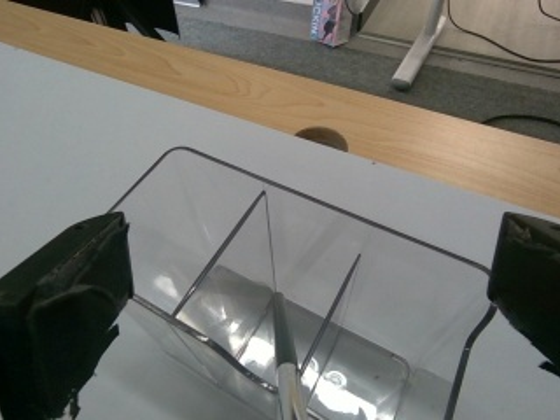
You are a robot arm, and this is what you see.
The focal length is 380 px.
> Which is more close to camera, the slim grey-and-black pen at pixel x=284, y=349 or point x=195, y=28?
the slim grey-and-black pen at pixel x=284, y=349
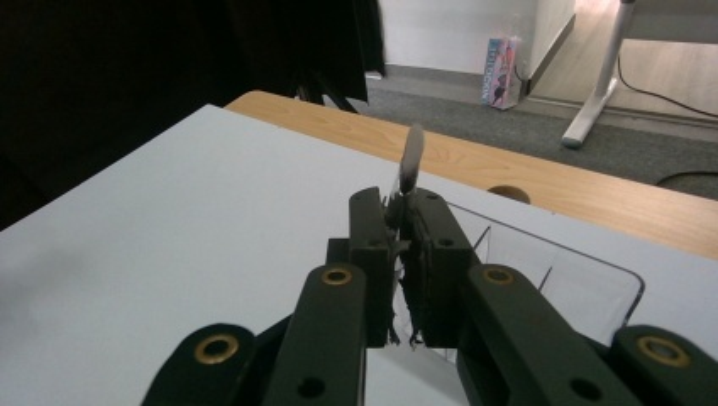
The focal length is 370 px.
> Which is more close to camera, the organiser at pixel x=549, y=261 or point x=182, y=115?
the organiser at pixel x=549, y=261
